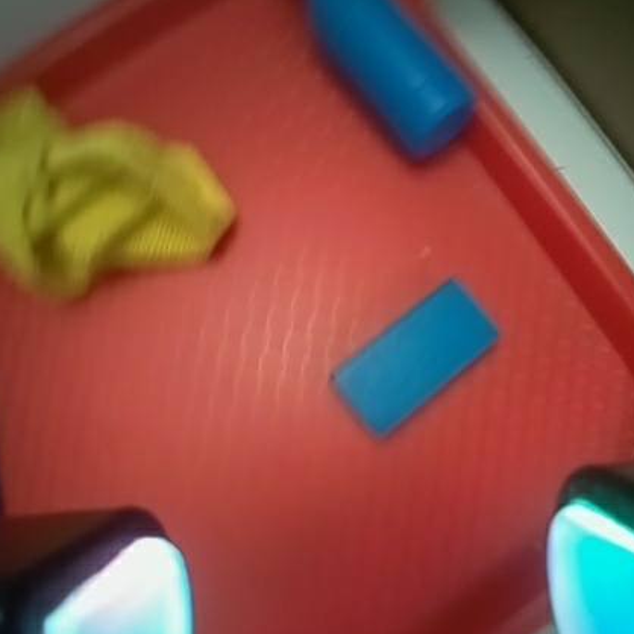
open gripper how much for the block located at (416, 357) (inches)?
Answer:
About 1.2 in.
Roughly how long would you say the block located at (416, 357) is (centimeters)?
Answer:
About 6.1 cm.
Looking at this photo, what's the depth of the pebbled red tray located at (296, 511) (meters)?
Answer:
About 0.192 m.
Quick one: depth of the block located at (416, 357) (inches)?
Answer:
About 7.4 in.
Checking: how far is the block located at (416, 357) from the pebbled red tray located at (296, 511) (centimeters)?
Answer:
About 7.5 cm.
